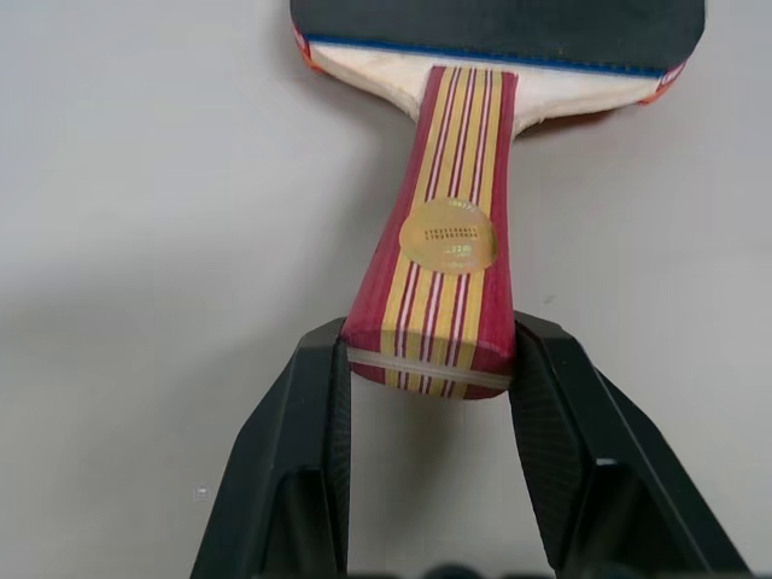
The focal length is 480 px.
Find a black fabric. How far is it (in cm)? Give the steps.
Position in the image: (647, 35)
Edges: (305, 35), (700, 35)
Span in pixels = 700 − 305 = 395 px
True span ≈ 12.5 cm
Distance from the camera = focal length × true span / span in pixels = 480 × 12.5 / 395 = 15.2 cm
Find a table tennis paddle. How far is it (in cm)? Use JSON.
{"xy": [478, 69], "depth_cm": 13.7}
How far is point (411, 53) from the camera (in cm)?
14.5
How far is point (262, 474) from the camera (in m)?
0.060
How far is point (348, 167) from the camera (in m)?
0.168
